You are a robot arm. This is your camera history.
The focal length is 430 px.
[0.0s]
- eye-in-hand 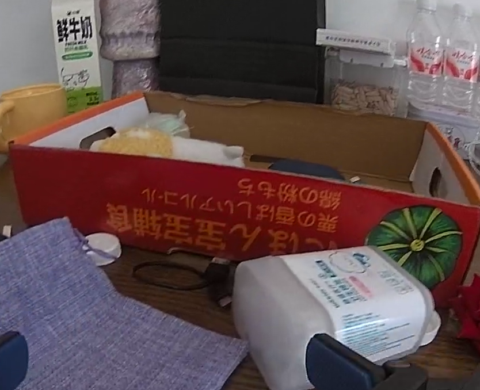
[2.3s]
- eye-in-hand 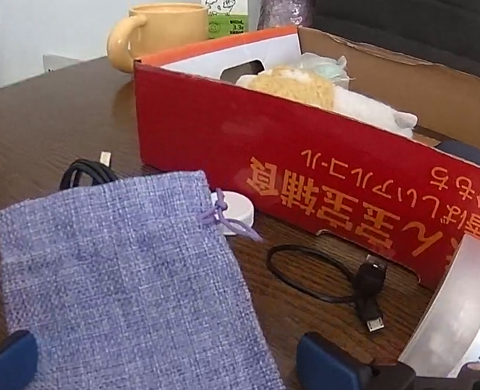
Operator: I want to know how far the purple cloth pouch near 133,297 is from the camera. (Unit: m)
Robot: 0.150
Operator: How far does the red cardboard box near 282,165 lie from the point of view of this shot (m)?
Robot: 0.220
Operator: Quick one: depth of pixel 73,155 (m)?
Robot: 0.297
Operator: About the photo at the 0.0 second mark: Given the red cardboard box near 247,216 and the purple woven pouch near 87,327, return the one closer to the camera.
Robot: purple woven pouch
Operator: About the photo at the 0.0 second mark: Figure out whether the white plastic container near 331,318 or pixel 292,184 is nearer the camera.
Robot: white plastic container near 331,318
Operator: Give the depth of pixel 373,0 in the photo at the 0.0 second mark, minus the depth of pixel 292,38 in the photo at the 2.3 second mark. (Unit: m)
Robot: 0.232
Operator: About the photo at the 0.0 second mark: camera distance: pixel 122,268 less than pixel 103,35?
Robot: Yes.
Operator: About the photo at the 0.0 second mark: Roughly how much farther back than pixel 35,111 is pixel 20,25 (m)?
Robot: 0.356
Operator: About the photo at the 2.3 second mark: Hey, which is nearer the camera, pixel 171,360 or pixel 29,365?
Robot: pixel 29,365
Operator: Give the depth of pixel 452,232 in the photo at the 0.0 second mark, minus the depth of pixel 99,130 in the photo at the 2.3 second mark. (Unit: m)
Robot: -0.112
